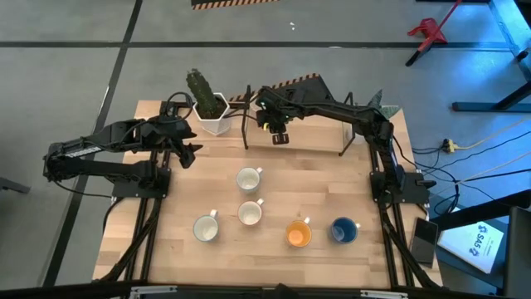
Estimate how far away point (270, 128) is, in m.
0.925
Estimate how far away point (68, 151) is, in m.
0.687
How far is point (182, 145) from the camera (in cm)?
80.8
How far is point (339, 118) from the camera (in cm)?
73.5
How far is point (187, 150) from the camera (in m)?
0.785
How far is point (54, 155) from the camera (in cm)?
68.8
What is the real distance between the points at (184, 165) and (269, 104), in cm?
31.2
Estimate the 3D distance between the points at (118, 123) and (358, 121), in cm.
63.1
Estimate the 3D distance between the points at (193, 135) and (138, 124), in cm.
21.2
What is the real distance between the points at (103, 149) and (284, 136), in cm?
54.0
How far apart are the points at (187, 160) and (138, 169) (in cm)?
25.0
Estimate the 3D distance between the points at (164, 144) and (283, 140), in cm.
37.7
